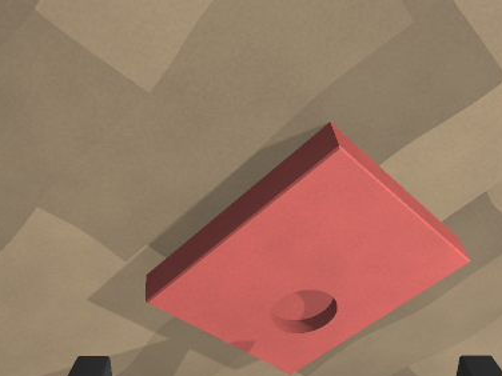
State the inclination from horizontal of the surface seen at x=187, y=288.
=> 0°.
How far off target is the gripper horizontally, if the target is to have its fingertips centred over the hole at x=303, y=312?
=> 1.2 cm.
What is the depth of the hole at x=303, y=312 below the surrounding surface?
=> 0.5 cm.
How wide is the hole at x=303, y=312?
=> 2.0 cm.
